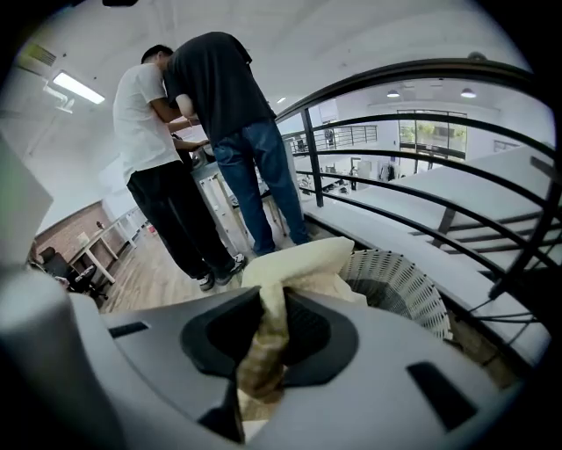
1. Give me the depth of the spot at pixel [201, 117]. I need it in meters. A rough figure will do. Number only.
0.47
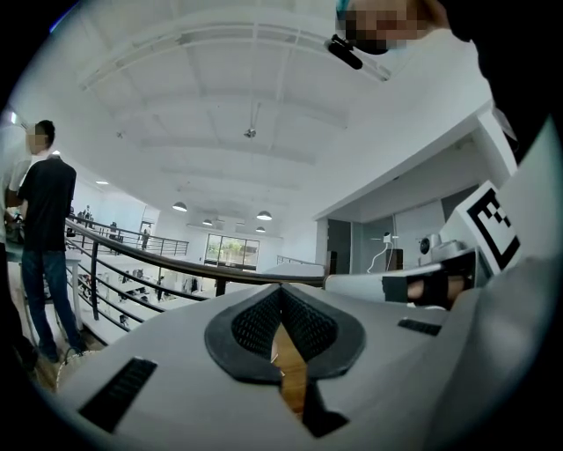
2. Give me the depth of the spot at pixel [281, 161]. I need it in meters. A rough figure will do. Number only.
3.53
